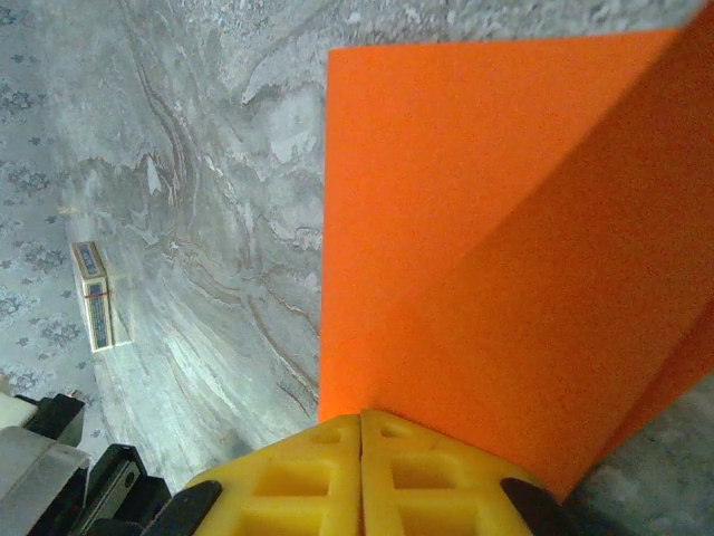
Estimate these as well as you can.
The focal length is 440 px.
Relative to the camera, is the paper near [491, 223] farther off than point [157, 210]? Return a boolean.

false

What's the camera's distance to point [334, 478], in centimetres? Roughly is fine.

7 cm

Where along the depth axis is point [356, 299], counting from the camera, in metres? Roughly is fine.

0.09 m

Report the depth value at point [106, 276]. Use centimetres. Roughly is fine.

38 cm

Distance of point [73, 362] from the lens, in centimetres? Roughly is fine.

68 cm

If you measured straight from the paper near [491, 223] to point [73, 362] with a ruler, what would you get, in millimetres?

787 mm

